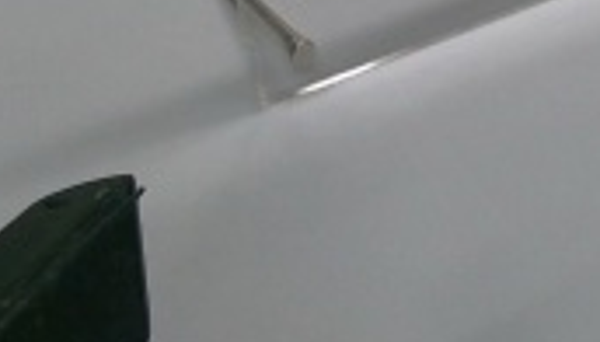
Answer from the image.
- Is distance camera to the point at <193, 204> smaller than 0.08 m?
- no
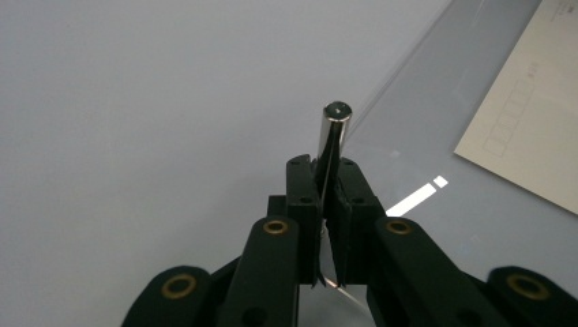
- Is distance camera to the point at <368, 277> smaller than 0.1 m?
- yes
